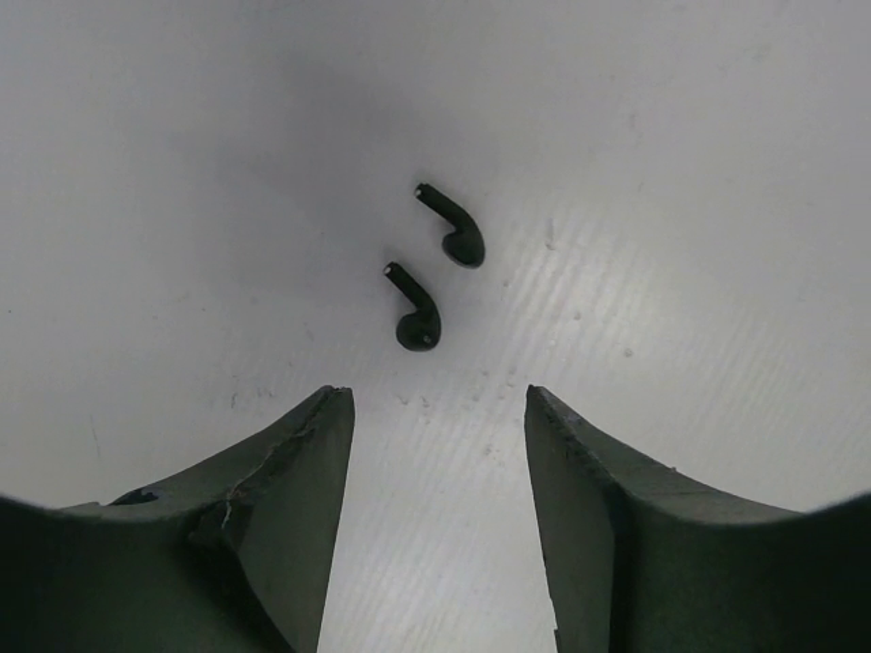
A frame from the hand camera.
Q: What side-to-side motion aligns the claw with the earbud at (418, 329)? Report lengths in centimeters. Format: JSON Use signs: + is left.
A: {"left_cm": 0.7}
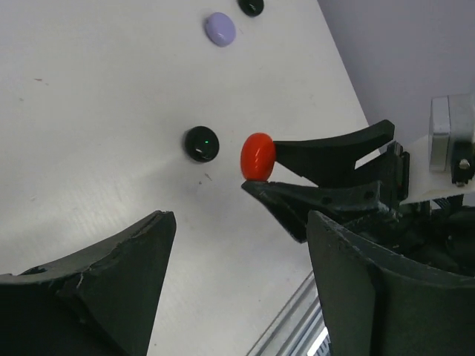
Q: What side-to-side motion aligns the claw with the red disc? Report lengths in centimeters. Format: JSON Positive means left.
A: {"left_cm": -1.6}
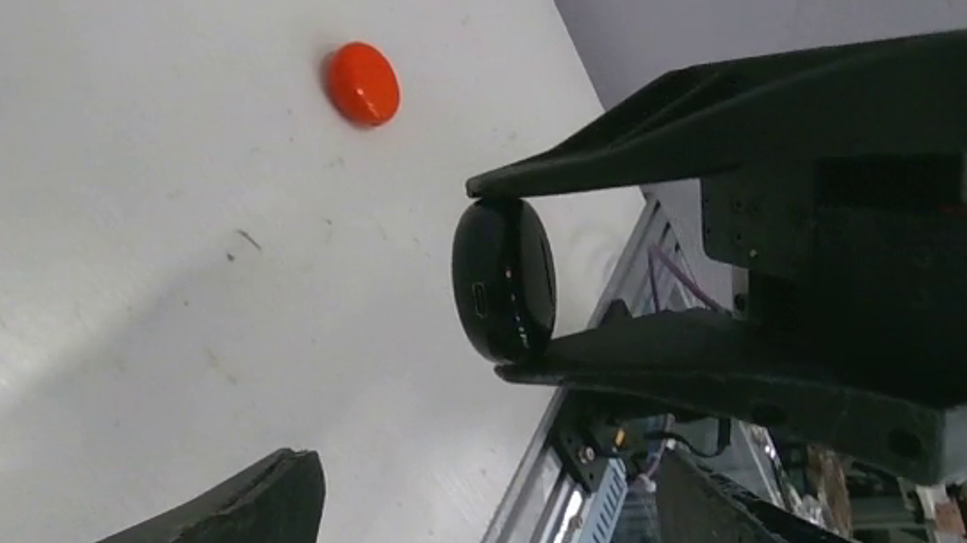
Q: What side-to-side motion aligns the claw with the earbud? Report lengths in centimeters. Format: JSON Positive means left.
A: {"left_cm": -0.4}
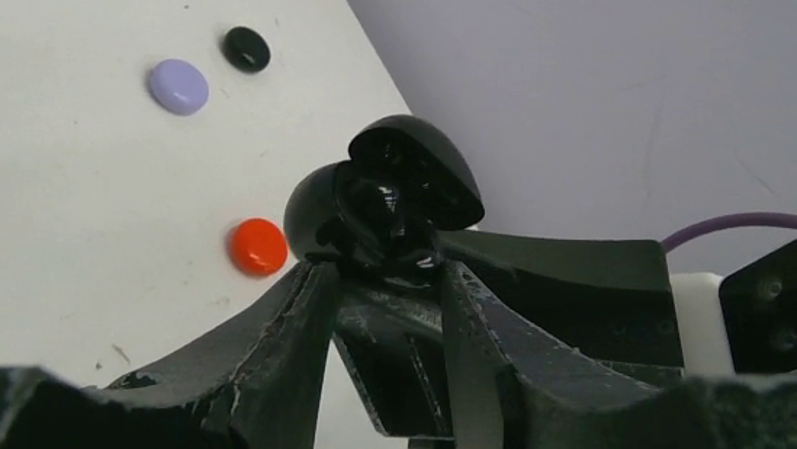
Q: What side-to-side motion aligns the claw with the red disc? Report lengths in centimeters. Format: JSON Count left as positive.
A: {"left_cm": 10.2}
